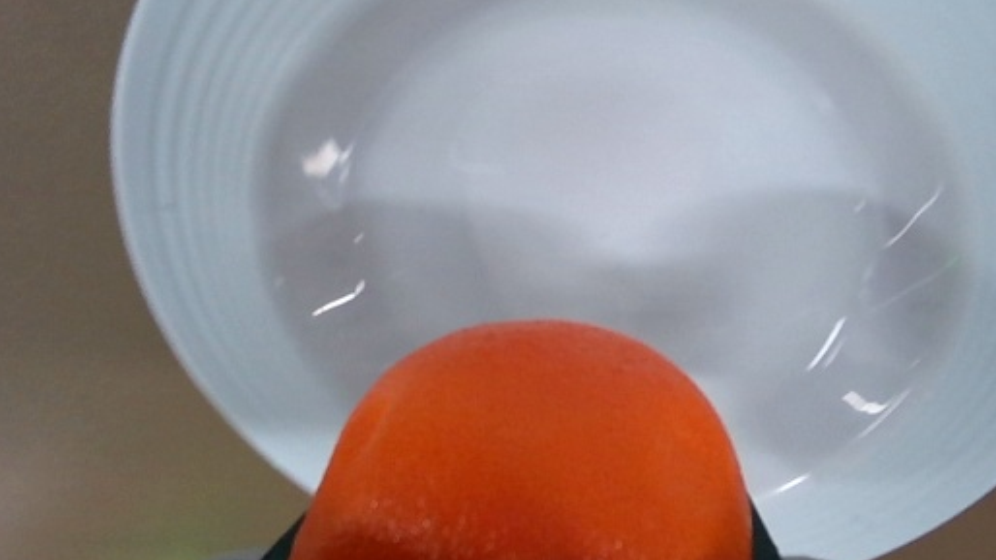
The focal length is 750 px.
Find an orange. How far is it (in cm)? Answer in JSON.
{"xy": [528, 526], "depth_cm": 9.9}
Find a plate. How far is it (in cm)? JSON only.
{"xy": [717, 66], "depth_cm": 15.4}
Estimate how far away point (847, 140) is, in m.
0.159
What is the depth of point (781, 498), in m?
0.212
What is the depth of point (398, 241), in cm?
18.6
